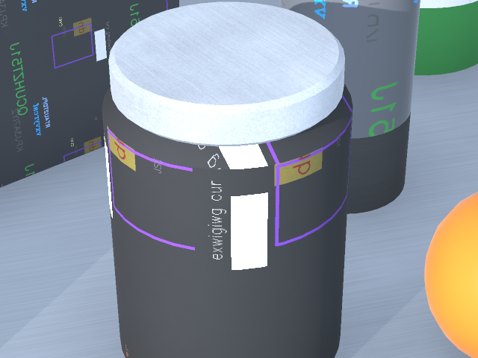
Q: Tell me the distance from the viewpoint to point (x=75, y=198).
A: roughly 55.1 centimetres
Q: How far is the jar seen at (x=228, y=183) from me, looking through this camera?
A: roughly 37.5 centimetres
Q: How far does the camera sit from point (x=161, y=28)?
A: roughly 41.0 centimetres
